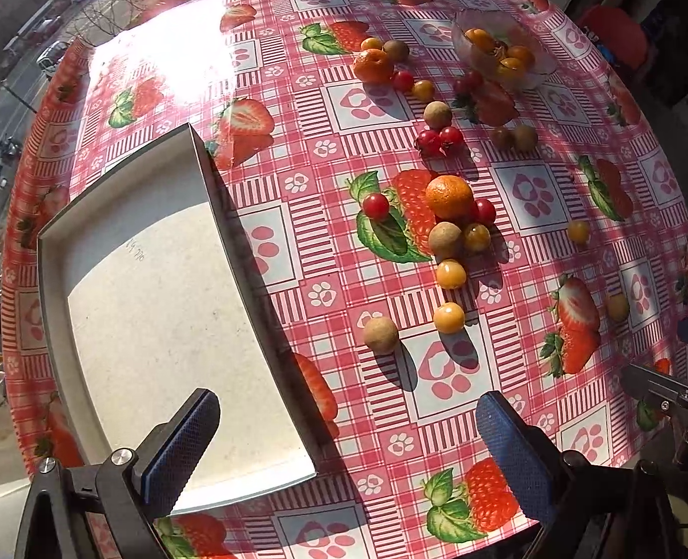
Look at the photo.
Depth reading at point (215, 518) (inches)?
7.4 inches
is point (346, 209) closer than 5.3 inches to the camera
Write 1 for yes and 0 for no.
0
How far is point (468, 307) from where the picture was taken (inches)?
8.7 inches
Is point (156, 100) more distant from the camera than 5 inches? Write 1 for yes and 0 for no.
1
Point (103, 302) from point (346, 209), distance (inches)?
9.1 inches
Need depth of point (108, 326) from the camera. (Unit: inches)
8.5 inches
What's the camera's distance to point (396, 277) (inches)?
8.9 inches
